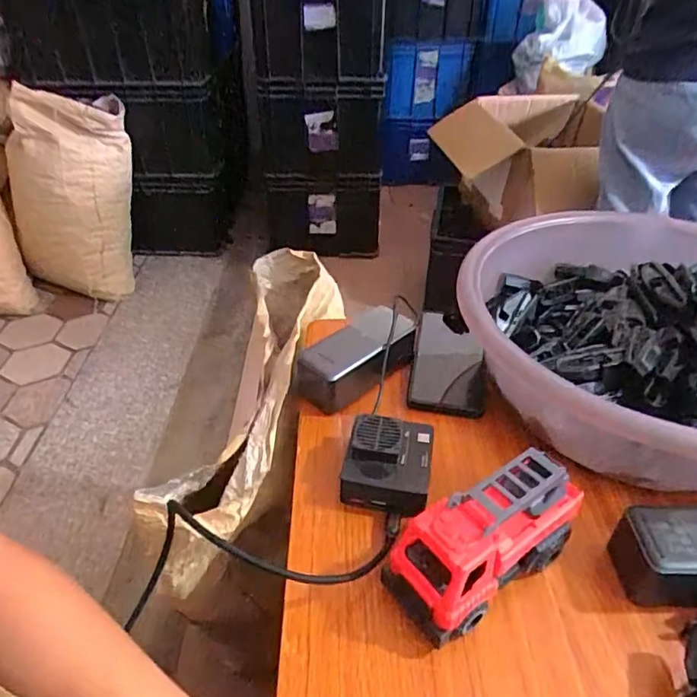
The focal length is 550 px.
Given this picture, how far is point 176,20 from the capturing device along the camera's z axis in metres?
2.073

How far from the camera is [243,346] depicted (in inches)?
66.84

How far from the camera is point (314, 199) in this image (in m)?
2.202

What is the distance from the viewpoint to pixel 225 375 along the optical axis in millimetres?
1653

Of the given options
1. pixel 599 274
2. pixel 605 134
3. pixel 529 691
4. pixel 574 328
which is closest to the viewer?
pixel 529 691

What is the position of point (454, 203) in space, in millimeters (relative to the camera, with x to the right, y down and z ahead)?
(407, -556, 2093)

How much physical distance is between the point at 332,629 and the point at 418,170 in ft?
8.656

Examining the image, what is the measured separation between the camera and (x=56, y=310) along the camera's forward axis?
1.989 metres

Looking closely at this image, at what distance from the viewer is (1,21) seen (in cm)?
217.1

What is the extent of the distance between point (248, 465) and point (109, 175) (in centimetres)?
179.8

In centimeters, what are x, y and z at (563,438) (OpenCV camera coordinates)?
(18.3, 7.7, 46.4)

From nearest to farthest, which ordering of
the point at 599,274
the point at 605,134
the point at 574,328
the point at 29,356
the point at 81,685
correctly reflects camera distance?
the point at 81,685
the point at 574,328
the point at 599,274
the point at 605,134
the point at 29,356

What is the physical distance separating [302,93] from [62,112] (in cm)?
78.7

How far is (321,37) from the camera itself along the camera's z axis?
181.5 cm

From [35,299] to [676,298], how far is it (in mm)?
2043

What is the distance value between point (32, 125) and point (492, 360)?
1.891m

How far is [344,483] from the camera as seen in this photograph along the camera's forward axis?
1.448 feet

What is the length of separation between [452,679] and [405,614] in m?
0.049

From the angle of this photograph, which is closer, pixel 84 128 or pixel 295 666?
pixel 295 666

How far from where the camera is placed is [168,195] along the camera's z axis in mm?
2242

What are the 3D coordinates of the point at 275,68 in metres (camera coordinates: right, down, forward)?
(-0.283, -1.078, 2.104)

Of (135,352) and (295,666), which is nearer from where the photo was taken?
(295,666)

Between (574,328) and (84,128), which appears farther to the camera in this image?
(84,128)
